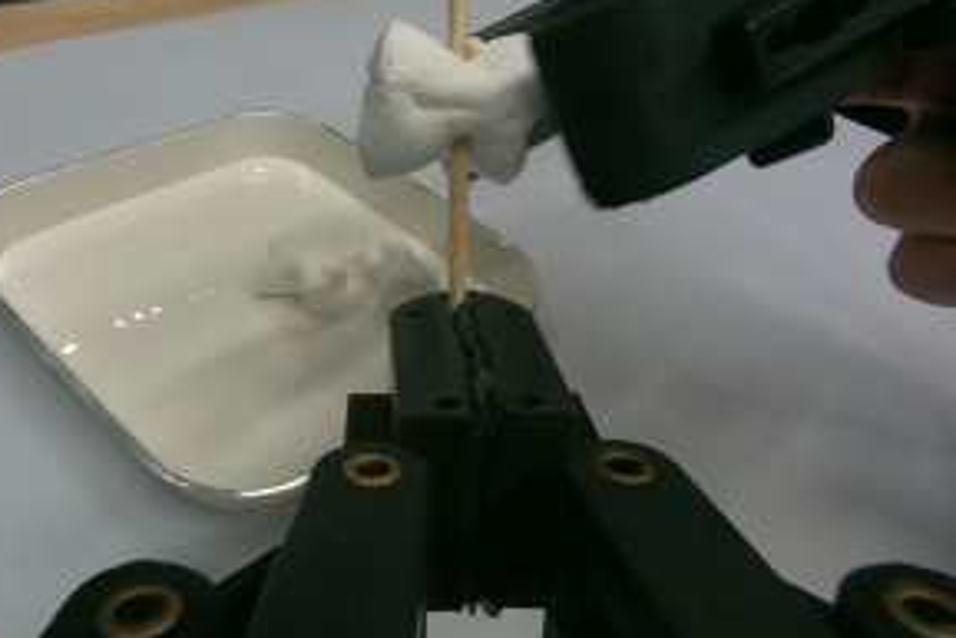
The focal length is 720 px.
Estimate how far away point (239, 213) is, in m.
0.274
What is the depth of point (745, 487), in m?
0.222
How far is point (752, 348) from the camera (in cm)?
27.2
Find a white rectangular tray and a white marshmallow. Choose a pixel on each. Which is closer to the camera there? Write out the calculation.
White rectangular tray: at (110, 246), depth ≈ 24.8 cm
White marshmallow: at (438, 97), depth ≈ 11.6 cm
Comparison: 11.6 < 24.8
Closer: white marshmallow
